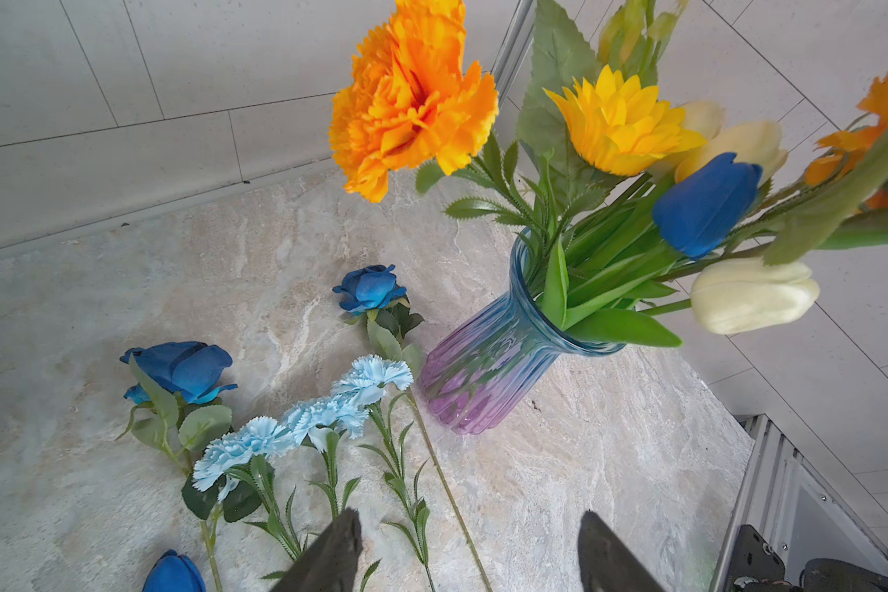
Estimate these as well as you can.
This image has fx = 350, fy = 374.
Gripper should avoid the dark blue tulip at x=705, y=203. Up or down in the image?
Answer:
down
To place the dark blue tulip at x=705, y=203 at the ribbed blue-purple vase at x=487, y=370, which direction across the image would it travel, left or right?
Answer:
left
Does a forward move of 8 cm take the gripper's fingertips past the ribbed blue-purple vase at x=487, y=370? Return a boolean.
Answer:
false
